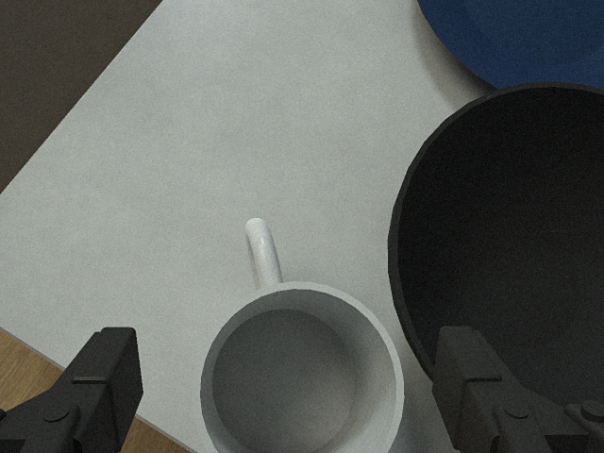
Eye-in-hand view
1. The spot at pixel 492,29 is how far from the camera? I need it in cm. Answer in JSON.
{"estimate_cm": 34.1}
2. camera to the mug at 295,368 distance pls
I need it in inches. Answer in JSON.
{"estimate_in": 10.7}
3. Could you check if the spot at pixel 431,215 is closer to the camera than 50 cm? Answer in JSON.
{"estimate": true}
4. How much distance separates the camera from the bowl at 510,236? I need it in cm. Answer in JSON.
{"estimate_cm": 30.5}
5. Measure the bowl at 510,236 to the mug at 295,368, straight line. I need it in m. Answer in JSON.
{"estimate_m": 0.146}
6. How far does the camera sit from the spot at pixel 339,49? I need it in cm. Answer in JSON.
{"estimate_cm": 32.9}
